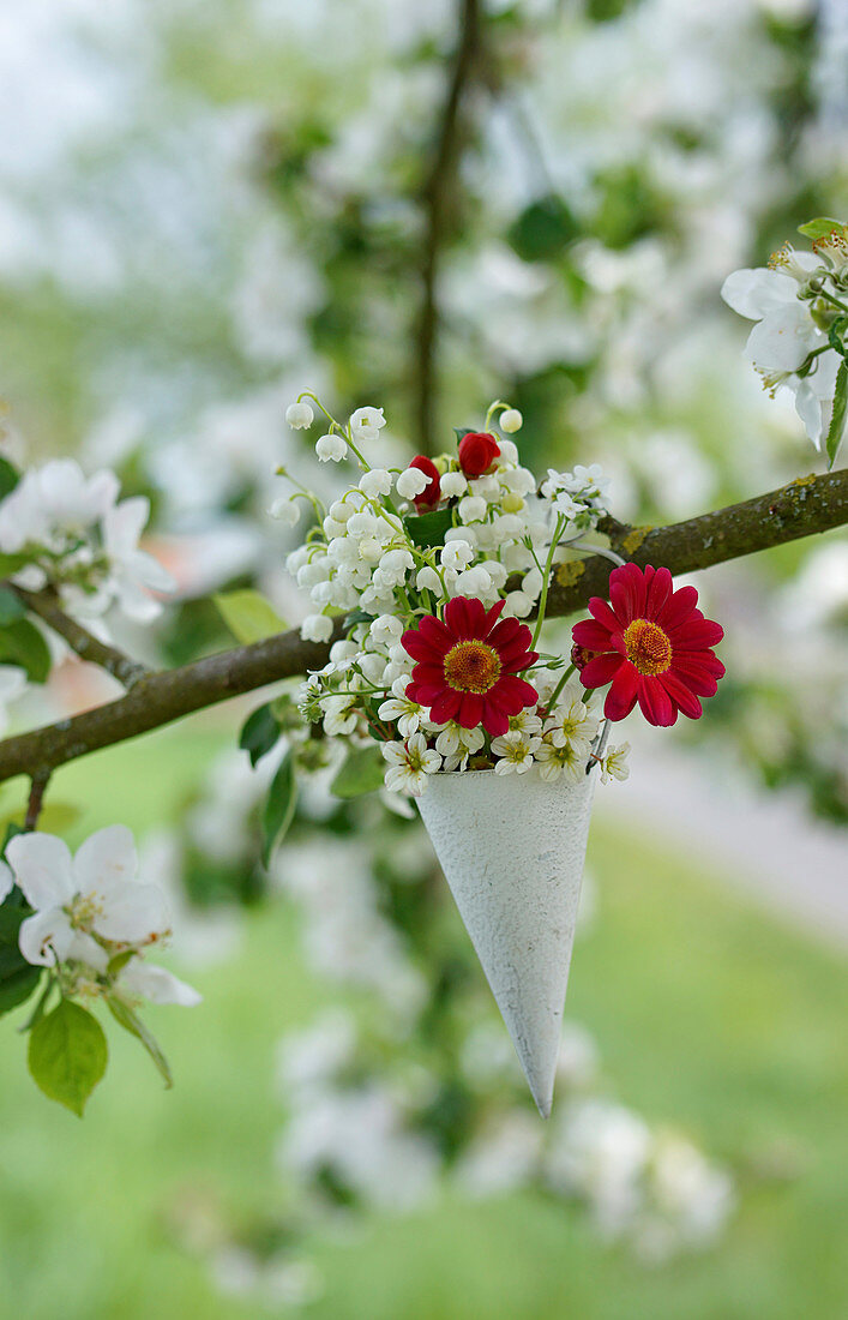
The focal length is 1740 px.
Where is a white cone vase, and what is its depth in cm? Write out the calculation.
Location: (516, 894)
Edge pixels: (492, 769), (547, 1116)
Apparent size = sqrt((547 - 492)^2 + (1116 - 769)^2) = 351 px
Real size: about 9.6 cm
Distance from the camera = focal length * real size / apparent size = 1740 * 9.6 / 351 = 47.6 cm
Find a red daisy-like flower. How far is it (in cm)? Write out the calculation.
Location: (648, 647)
Edge pixels: (609, 575), (690, 718)
Apparent size = sqrt((690 - 609)^2 + (718 - 575)^2) = 164 px
Real size: about 4.2 cm
Distance from the camera = focal length * real size / apparent size = 1740 * 4.2 / 164 = 44.6 cm
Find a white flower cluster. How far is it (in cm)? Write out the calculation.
Location: (424, 579)
Edge pixels: (420, 792), (435, 460)
Apparent size = sqrt((435 - 420)^2 + (792 - 460)^2) = 332 px
Real size: about 9.1 cm
Distance from the camera = focal length * real size / apparent size = 1740 * 9.1 / 332 = 47.7 cm
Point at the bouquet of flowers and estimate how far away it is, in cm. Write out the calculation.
Location: (486, 678)
Edge pixels: (380, 409), (548, 1107)
Apparent size = sqrt((548 - 380)^2 + (1107 - 409)^2) = 718 px
Real size: about 19.4 cm
Distance from the camera = focal length * real size / apparent size = 1740 * 19.4 / 718 = 47.0 cm
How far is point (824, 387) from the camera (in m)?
0.49
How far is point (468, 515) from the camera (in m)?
0.47
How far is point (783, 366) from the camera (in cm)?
48.8
